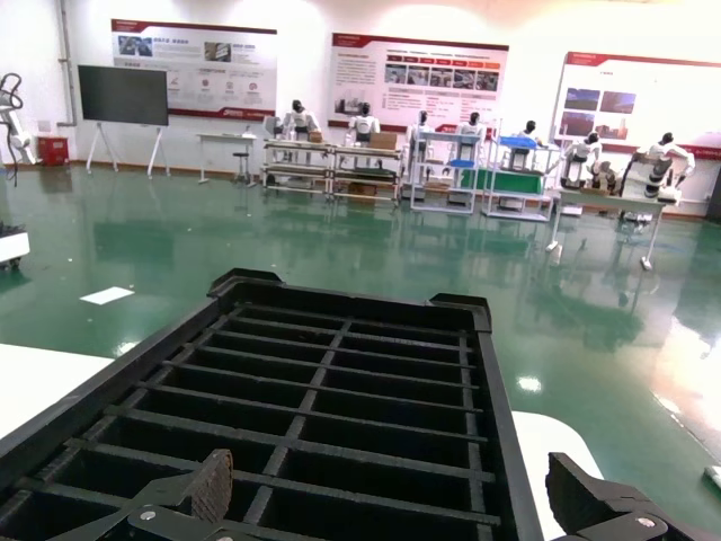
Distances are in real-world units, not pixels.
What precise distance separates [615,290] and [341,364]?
153.25 inches

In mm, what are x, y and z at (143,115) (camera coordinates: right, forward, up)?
(-3112, 6215, 2241)

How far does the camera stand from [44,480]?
28.0cm

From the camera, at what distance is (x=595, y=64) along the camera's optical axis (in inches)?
230.48

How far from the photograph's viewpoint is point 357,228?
4.82m

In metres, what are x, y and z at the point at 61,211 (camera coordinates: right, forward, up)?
(-3.074, 4.455, 0.633)

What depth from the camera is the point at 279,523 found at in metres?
0.29

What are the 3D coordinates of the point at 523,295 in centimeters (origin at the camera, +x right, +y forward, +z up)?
(122.2, 335.8, -17.2)

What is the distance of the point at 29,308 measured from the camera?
2413mm

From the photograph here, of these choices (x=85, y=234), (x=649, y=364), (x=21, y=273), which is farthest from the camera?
(x=85, y=234)

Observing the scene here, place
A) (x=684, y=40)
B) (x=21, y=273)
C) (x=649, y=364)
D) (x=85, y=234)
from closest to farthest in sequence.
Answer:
(x=649, y=364) → (x=21, y=273) → (x=85, y=234) → (x=684, y=40)

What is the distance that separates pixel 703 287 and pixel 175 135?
685.2 centimetres

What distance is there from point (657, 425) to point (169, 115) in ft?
22.98

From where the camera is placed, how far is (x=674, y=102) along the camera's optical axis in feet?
19.20

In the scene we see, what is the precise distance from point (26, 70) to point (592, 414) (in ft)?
25.00

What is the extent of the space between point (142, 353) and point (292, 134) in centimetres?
628.5

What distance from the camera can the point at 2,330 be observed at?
2.15 m

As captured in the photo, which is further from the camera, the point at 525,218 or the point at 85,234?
the point at 525,218

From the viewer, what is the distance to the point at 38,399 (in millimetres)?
549

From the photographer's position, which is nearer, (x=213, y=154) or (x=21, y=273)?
(x=21, y=273)

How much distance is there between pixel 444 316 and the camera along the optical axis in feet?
1.78

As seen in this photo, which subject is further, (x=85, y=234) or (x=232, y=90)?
(x=232, y=90)

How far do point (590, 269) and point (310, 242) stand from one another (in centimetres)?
265.8
